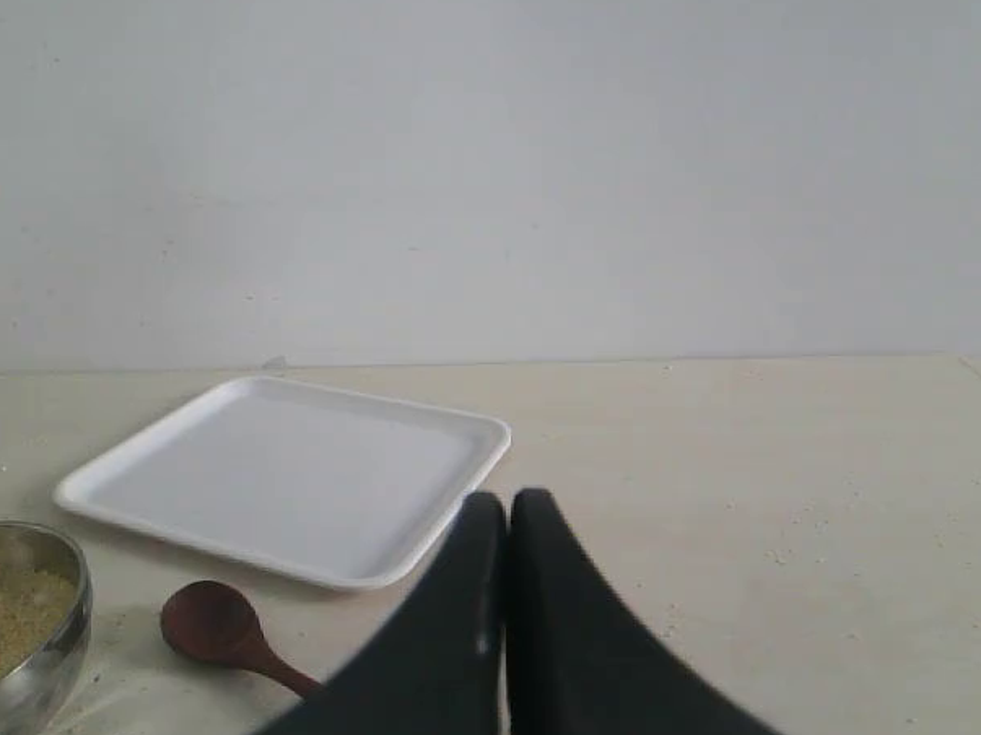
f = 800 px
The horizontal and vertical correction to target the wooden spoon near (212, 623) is fifteen centimetres left and twenty-one centimetres down.
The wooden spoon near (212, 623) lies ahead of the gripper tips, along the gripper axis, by twenty-three centimetres.
